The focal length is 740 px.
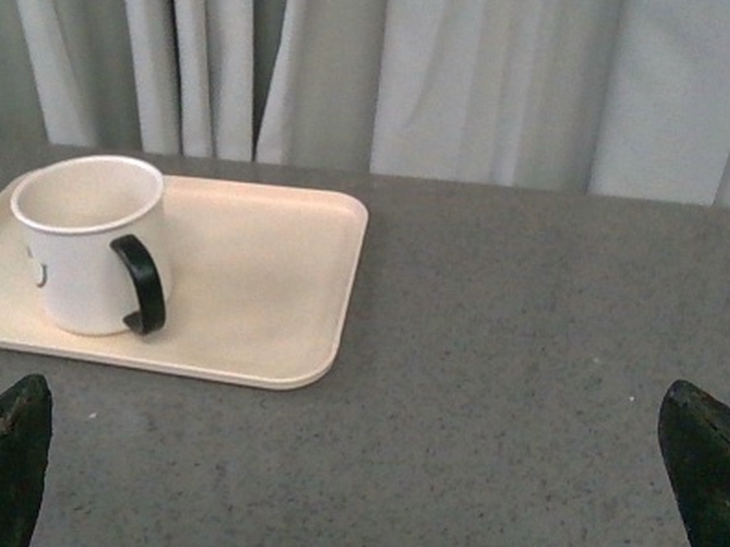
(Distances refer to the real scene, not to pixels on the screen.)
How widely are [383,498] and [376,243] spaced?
0.791 feet

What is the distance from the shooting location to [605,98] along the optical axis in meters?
0.621

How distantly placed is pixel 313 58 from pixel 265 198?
0.430 ft

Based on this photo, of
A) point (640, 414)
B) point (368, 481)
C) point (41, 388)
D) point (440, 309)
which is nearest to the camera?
point (41, 388)

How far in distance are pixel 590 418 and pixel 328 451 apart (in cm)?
15.3

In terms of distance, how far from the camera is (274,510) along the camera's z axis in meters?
0.375

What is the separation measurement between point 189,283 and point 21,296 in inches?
4.65

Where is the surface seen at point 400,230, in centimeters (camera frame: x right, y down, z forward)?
(2.7, -3.6, 60.1)

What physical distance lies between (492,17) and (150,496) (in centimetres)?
42.2

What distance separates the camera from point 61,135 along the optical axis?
69.8 centimetres

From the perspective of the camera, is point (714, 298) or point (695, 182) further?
point (695, 182)

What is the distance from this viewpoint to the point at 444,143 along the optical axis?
64.6 centimetres

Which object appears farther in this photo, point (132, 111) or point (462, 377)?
point (132, 111)

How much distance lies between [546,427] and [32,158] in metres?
0.529

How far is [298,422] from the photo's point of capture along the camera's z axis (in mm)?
425

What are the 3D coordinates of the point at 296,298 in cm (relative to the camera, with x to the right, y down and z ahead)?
(-4.8, 1.7, 51.5)

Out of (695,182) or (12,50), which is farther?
(12,50)

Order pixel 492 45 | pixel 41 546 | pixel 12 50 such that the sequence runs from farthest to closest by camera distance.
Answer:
pixel 12 50 → pixel 492 45 → pixel 41 546

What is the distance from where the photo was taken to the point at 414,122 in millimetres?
630

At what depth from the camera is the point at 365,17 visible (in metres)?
0.616

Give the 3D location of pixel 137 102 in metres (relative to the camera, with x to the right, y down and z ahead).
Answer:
(-0.219, -0.165, 0.686)

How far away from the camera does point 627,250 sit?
59.2 cm

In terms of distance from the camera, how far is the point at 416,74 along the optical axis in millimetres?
601
